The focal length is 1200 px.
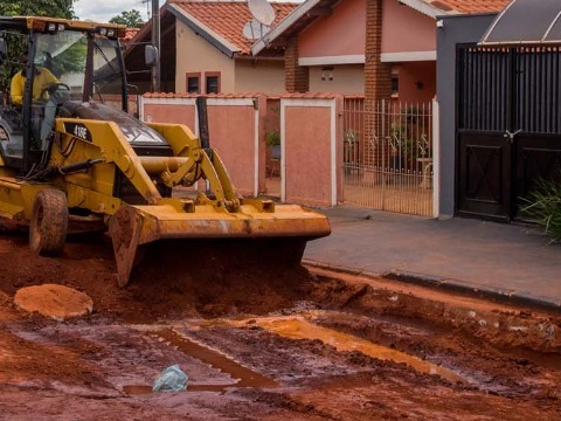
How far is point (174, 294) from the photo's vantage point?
11.3 metres

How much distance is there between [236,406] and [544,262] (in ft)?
21.4

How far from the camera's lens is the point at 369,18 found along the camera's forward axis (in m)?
25.5

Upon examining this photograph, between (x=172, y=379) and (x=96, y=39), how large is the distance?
6.79 m

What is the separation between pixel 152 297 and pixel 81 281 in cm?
92

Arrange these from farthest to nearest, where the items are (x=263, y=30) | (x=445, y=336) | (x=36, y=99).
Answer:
(x=263, y=30) → (x=36, y=99) → (x=445, y=336)

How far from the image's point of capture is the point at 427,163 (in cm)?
1891

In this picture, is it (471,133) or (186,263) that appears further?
(471,133)

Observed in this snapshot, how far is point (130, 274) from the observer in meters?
11.2

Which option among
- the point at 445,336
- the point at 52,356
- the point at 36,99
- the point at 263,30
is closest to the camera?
the point at 52,356

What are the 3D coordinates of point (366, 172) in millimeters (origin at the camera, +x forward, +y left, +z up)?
(19397, -1335, 610)

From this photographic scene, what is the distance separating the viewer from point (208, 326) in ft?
34.6

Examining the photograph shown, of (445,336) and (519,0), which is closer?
(445,336)

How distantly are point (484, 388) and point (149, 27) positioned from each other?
86.8 ft

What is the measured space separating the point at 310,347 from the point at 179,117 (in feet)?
44.9

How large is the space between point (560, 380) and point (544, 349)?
1145 mm

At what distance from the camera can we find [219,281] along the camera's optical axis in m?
11.6

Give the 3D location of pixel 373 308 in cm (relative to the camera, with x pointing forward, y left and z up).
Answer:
(1176, -87, -92)

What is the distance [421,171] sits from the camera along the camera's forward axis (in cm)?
1892

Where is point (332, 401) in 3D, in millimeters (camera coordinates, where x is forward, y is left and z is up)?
(8048, -326, -1244)

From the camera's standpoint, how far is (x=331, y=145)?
19108 millimetres

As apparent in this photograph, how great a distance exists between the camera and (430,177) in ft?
61.4
